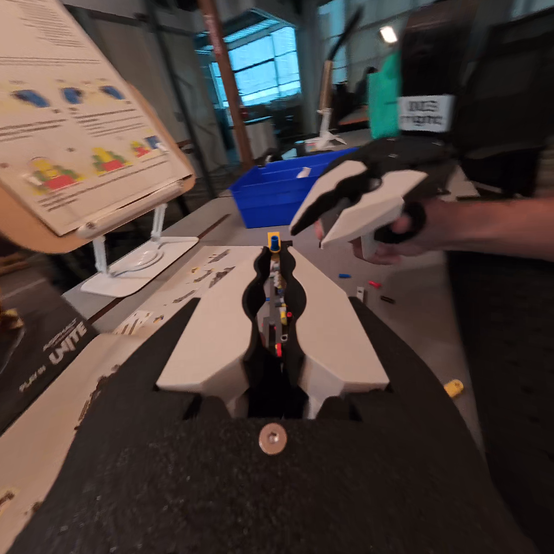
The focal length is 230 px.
Input: Let me know how far beyond the blue pin at x=273, y=239 the surface at x=111, y=308 sits along the viewing direction. Give it in m.
Output: Depth-wise, the surface at x=111, y=308 exceeds the blue pin at x=273, y=239 by 0.252m.
Input: Tell me by how much the surface at x=224, y=24 is farther from the camera than the surface at x=426, y=26. Give it in m.
Output: The front-to-back separation from the surface at x=426, y=26 back to the surface at x=224, y=24 is 4.283m.
Input: Work out how much farther the partly built model at x=277, y=312 lies from the camera than the surface at x=407, y=506 does. Give it in m.
Output: From the camera, the partly built model at x=277, y=312 is more distant than the surface at x=407, y=506 by 0.261m.
Input: Farther one, the surface at x=149, y=178 or the counter at x=398, y=323?
Output: Of the surface at x=149, y=178 and the counter at x=398, y=323, the camera is farther from the surface at x=149, y=178.
Input: The blue pin at x=273, y=239 to the counter at x=398, y=323, how far? Give it in m.
Output: The straight-line distance between the blue pin at x=273, y=239 and the counter at x=398, y=323 is 0.196m.
Input: Hey, which is nearer the camera, the surface at x=454, y=341 or the surface at x=285, y=163?
Output: From the camera's viewpoint, the closer of the surface at x=454, y=341 and the surface at x=285, y=163 is the surface at x=454, y=341.
